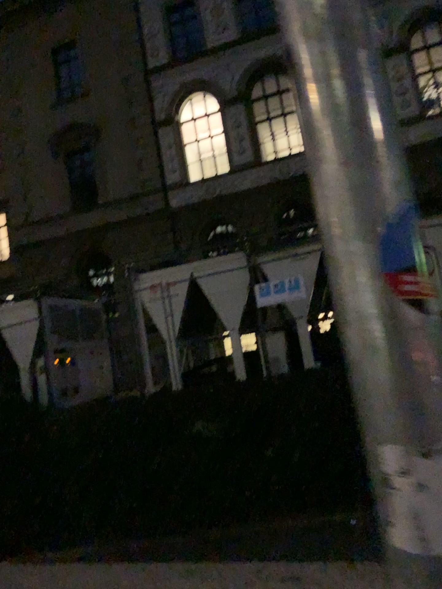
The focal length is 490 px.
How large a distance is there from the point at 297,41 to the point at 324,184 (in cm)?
13

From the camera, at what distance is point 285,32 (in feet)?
1.42

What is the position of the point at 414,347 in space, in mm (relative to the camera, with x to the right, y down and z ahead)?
(137, 42, 345)

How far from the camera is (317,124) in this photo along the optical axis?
1.26 ft

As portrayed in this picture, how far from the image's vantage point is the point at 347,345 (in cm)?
38

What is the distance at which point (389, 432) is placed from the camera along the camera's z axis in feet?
1.15

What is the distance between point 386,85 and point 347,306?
0.57 feet

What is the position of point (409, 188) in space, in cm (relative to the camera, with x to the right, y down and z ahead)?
(14, -8, 37)

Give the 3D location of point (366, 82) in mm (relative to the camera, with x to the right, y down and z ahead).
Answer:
(112, -158, 378)

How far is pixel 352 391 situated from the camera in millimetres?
391

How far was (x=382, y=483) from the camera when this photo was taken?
0.36m

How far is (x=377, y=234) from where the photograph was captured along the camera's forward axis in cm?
36

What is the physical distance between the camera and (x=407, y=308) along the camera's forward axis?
1.15 ft

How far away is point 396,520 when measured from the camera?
35 centimetres
